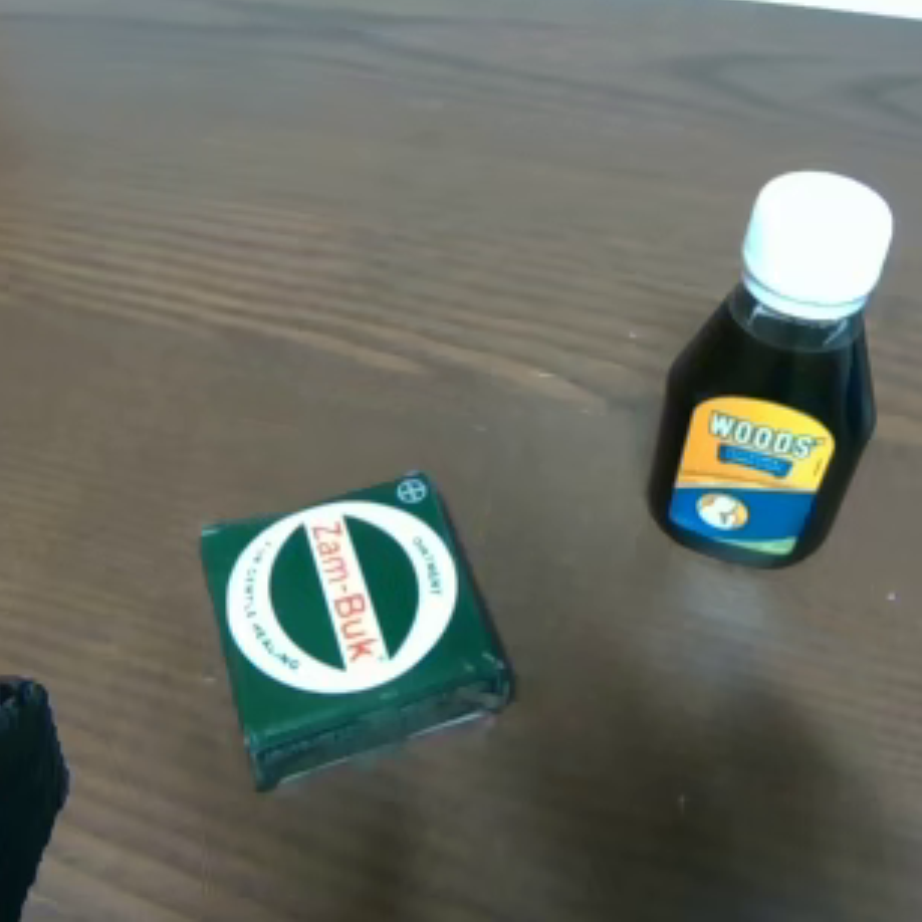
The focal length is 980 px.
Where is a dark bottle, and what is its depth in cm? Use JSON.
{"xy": [769, 384], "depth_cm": 23.6}
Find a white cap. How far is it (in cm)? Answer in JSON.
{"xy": [824, 218], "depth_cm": 21.5}
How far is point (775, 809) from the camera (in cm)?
23.1
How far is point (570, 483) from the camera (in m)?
0.30
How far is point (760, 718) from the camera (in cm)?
24.7
